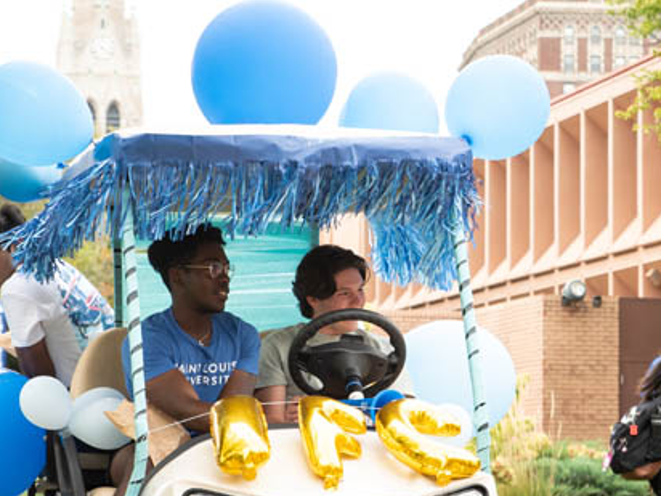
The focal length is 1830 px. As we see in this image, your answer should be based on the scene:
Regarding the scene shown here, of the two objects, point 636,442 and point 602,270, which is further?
point 602,270

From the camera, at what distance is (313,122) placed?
784 cm

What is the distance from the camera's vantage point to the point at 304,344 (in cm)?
671

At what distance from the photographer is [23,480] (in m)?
8.15

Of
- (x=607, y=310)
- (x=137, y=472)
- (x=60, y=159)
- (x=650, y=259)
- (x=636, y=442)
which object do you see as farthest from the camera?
(x=650, y=259)

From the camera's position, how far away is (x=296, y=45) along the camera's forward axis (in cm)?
750

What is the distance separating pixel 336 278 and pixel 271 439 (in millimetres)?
1205

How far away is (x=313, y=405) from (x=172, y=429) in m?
0.69

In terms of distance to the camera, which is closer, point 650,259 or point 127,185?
point 127,185

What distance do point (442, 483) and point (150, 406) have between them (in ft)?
4.25

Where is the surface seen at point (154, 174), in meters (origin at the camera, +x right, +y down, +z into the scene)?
(-0.62, -0.26, 6.53)

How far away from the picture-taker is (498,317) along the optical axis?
102 ft

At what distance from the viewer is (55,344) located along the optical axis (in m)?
8.21

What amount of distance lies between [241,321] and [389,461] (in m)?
1.23

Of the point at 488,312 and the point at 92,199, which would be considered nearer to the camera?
the point at 92,199

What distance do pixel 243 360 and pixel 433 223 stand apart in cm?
94

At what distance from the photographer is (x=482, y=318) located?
31.9 m

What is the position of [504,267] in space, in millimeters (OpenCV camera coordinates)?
(4667, 516, 48958)

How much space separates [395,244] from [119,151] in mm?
1786

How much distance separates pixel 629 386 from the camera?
1147 inches

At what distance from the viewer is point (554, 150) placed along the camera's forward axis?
45.9 metres

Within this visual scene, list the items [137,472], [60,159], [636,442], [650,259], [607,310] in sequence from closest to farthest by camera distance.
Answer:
[137,472]
[60,159]
[636,442]
[607,310]
[650,259]

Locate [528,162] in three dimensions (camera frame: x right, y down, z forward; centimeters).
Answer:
(515, -221, 4752)
